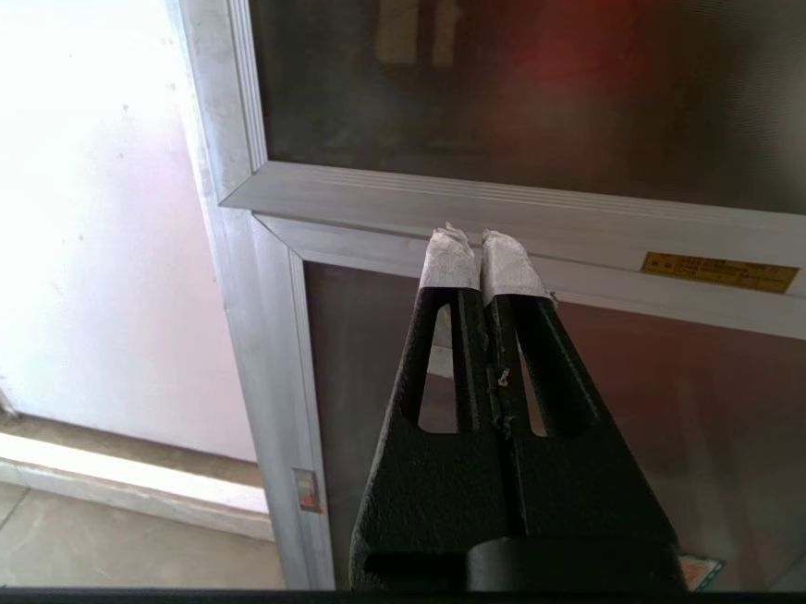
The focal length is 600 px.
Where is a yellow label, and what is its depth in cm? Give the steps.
Location: (718, 271)
Endpoints: (642, 265), (793, 281)
Size in the image = sqrt((793 - 642)^2 + (281 - 265)^2) = 152 px
Actual size ≈ 9.0 cm
Distance from the camera = focal length * actual size / size in the image = 600 * 9.0 / 152 = 35.5 cm
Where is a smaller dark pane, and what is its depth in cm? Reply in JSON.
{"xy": [757, 418], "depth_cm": 44.4}
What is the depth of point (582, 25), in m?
0.300
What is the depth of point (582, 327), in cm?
41.7
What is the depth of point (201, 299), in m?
0.799
